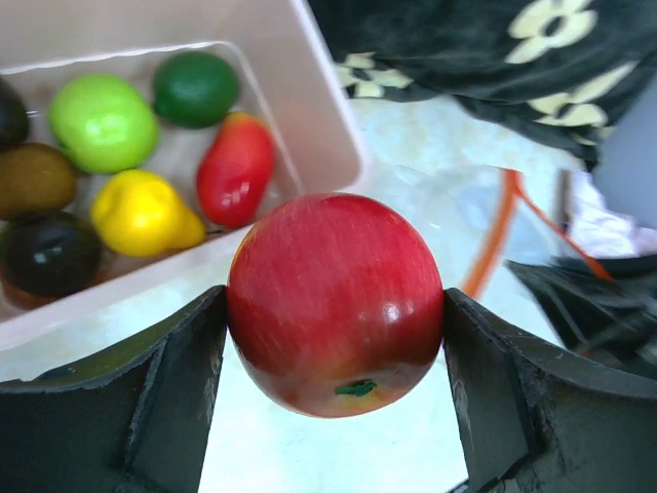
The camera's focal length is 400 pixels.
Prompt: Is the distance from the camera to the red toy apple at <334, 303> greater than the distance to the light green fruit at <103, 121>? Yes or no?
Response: No

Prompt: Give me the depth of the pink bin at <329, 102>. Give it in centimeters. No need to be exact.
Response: 32 centimeters

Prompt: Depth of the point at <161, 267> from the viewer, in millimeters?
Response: 240 millimeters

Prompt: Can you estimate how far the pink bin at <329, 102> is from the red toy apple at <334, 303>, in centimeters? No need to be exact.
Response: 25 centimeters

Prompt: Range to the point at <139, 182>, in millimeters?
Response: 320 millimeters

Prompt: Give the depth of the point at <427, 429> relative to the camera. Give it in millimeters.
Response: 482 millimeters

